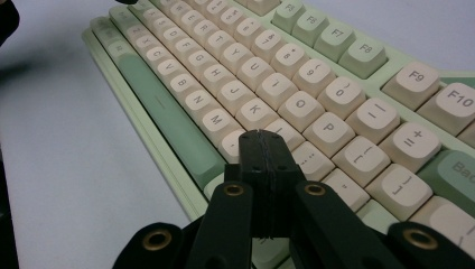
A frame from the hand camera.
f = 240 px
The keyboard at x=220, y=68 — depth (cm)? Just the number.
14.9
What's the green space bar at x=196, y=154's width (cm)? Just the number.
1.7
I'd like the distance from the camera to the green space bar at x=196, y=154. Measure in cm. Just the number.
12.4
